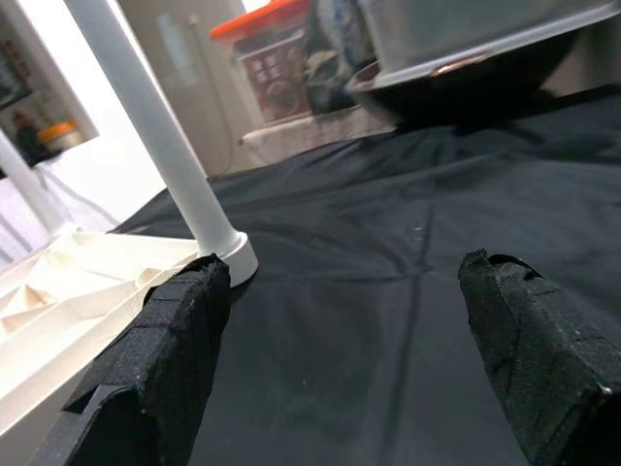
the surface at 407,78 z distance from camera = 50.2 cm
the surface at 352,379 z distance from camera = 20.7 cm
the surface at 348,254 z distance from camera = 31.9 cm
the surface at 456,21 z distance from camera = 46.7 cm
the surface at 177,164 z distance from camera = 31.8 cm
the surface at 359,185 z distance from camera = 43.8 cm
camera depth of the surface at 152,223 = 59.9 cm
